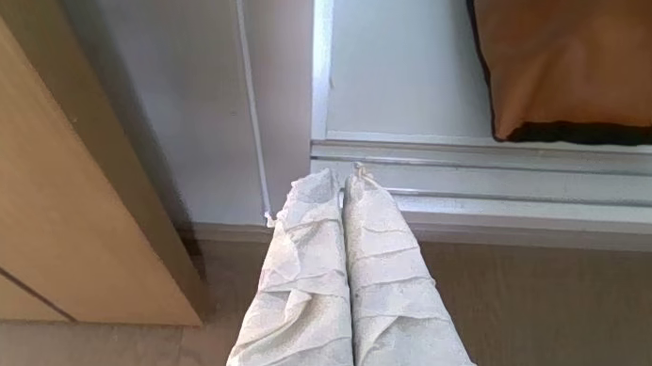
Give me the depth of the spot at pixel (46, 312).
Its depth is about 65.3 centimeters.
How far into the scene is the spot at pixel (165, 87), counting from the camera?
I'd estimate 45.7 centimeters.
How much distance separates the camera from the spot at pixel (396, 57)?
Approximately 81.8 centimeters.
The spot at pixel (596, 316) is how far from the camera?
Maybe 75.0 centimeters.
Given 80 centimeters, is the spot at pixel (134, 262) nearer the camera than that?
yes
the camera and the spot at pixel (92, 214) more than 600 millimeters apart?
no
